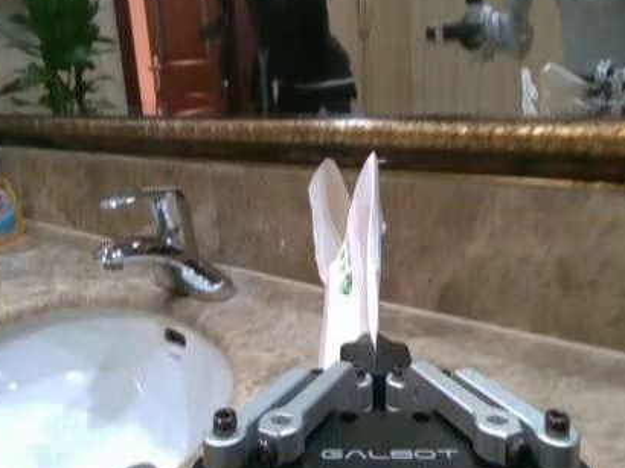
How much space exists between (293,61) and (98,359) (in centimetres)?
117.7

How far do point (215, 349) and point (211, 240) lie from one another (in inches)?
7.75

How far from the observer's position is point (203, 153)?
77.0 cm

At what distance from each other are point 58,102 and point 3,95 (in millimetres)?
118

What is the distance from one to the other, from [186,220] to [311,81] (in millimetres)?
1139

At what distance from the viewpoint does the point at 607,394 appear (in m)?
0.435

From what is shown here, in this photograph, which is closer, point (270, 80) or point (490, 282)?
point (490, 282)

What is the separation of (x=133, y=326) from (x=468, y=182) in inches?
19.93

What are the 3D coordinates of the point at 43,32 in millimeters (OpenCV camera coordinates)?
(-648, -366, 1225)

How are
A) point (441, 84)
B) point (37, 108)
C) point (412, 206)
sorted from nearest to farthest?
point (412, 206), point (37, 108), point (441, 84)

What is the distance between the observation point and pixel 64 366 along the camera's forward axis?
725 mm

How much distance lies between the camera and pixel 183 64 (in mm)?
2501

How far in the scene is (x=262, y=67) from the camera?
5.694 feet

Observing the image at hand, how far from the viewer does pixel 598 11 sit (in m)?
1.066

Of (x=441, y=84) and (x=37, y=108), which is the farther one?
(x=441, y=84)

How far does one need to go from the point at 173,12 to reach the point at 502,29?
71.03 inches

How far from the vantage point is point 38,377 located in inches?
27.57

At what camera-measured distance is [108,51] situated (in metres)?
1.393

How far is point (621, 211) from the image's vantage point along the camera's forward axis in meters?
0.449

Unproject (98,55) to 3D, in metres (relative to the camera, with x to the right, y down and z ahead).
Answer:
(-0.563, -0.355, 1.335)

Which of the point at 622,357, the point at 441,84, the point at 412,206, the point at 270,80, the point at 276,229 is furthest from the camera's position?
the point at 441,84

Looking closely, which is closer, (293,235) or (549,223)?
(549,223)

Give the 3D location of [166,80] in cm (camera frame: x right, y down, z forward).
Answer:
(-74.7, -59.9, 259.8)
